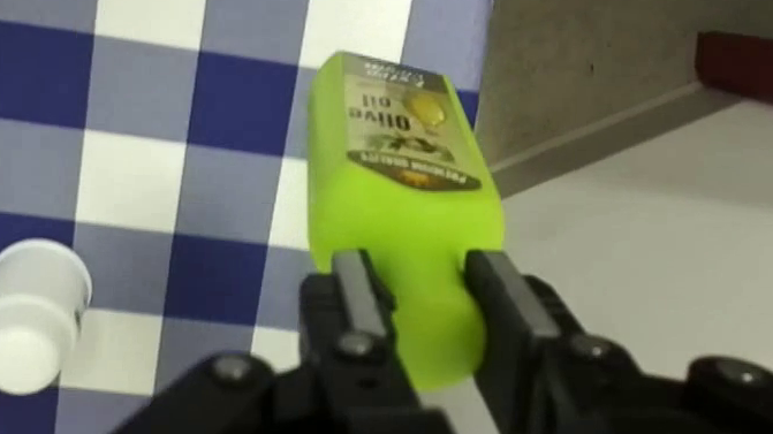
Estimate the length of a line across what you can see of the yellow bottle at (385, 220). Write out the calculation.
True size ≈ 4.0 cm
Edge pixels: (309, 222), (502, 219)
Apparent size = √((502 − 309)² + (222 − 219)²) = 193 px
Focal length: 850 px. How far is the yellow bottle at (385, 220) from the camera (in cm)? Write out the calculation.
Depth = focal length × true size / apparent size = 850 × 4.0 / 193 = 17.6 cm
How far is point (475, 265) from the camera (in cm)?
16.1
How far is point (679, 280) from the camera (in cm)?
80.2
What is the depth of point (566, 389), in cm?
11.8
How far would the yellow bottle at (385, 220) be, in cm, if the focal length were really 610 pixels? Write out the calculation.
Depth = focal length × true size / apparent size = 610 × 4.0 / 193 = 12.6 cm
